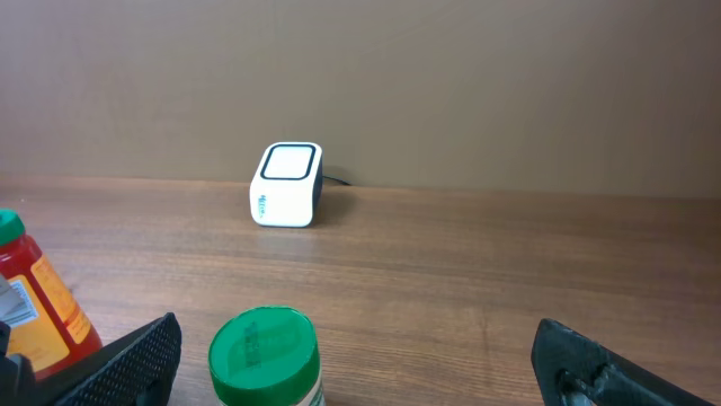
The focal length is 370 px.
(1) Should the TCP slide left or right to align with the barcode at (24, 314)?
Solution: Left
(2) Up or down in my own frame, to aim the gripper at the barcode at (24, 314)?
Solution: Down
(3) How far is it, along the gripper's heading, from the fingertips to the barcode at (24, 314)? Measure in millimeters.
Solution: 112 millimeters
